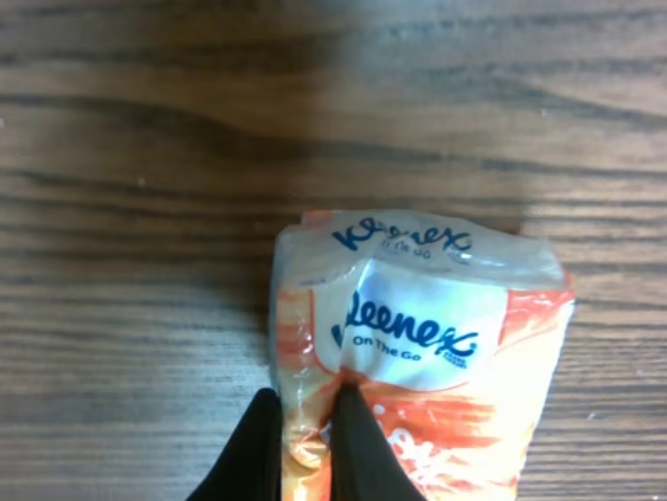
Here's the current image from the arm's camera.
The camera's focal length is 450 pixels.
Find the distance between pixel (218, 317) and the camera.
It's about 97 mm away.

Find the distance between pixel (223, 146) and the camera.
It's about 82 mm away.

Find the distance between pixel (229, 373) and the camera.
It's about 104 mm away.

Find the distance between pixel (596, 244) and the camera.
It's about 101 mm away.

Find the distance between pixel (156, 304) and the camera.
It's about 94 mm away.

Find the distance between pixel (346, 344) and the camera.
It's about 86 mm away.

